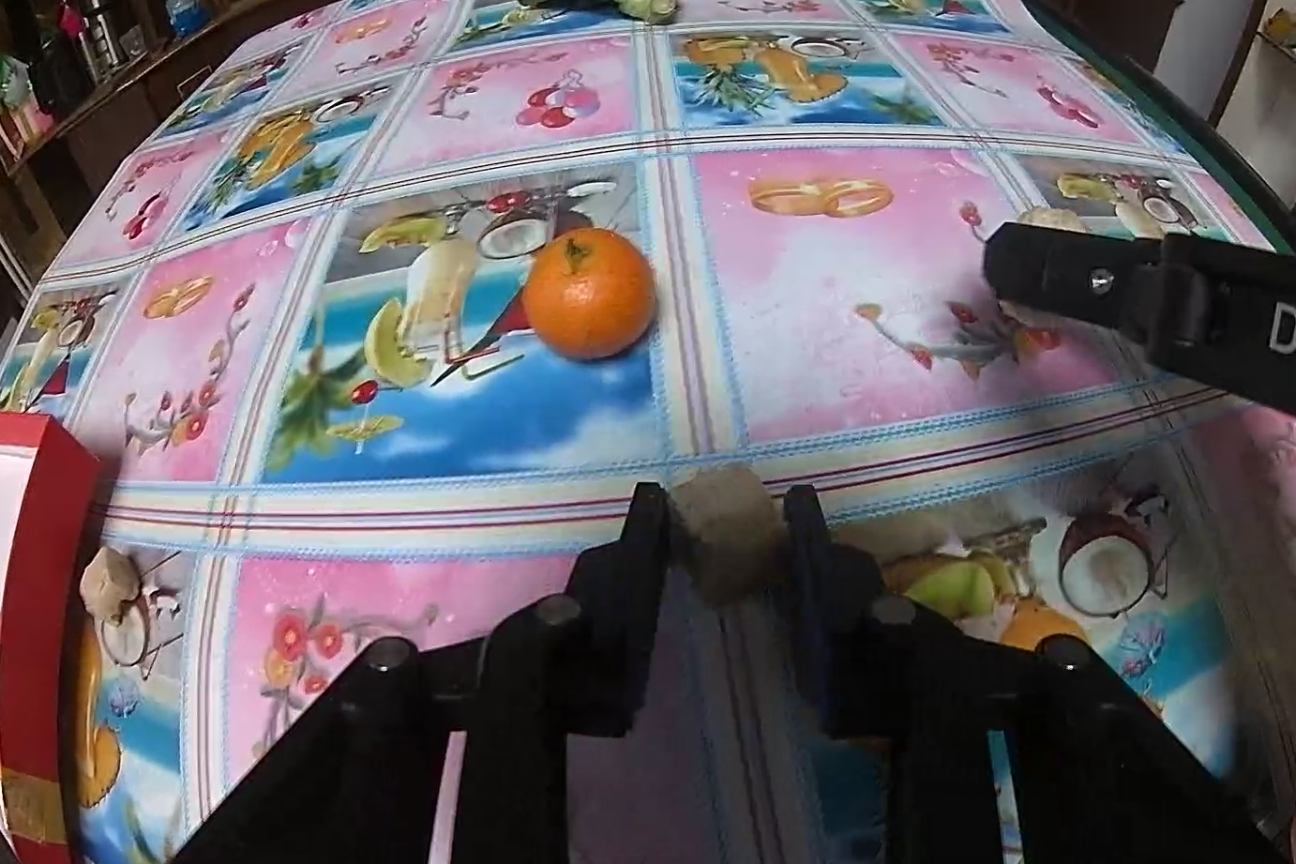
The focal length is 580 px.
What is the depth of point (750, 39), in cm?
30.6
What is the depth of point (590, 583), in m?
0.088
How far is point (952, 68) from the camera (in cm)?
29.8
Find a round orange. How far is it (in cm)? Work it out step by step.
Position in the image: (588, 295)
Edges: (549, 244), (631, 346)
Size in pixels = sqrt((631 - 549)^2 + (346 - 244)^2) = 131 px
True size ≈ 3.4 cm
Depth = focal length * true size / size in pixels = 580 * 3.4 / 131 = 15.1 cm
